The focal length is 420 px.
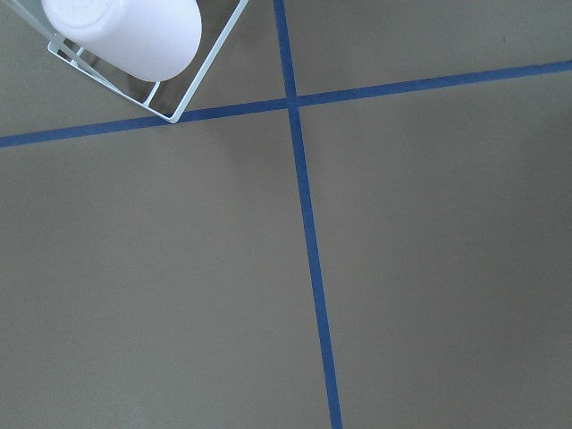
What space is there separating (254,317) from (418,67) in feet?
0.91

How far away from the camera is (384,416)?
377 mm

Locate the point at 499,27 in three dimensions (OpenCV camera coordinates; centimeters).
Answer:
(20.0, -17.8, 38.8)

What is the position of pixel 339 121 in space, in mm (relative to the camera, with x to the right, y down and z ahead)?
(49, -88, 385)

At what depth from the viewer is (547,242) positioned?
382mm

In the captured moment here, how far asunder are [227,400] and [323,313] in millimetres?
118

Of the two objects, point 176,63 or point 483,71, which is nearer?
point 176,63

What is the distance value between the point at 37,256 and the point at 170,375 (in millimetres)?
163

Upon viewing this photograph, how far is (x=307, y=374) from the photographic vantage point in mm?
378

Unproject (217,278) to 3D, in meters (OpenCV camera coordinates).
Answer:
(-0.063, 0.056, 0.381)

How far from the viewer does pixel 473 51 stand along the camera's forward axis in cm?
38.8

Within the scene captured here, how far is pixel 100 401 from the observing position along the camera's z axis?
0.38 metres

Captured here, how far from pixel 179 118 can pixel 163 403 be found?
0.26 metres

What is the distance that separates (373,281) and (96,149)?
0.926 feet

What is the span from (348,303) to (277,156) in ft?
0.49

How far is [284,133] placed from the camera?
385 mm

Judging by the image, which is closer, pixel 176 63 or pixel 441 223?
pixel 176 63

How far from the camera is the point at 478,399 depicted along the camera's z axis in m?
0.38

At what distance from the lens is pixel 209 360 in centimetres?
37.8

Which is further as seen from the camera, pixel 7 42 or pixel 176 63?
pixel 7 42

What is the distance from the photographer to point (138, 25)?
24.2cm
